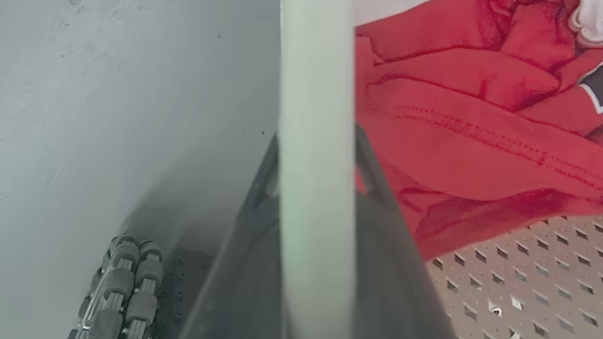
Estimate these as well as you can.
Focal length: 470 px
In this picture, how far from the camera is the surface at (484, 189)? 8.9 inches
Depth reading at the surface at (526, 26)? 8.4 inches
Compute the depth of the surface at (553, 163) in camera coordinates. 8.4 inches
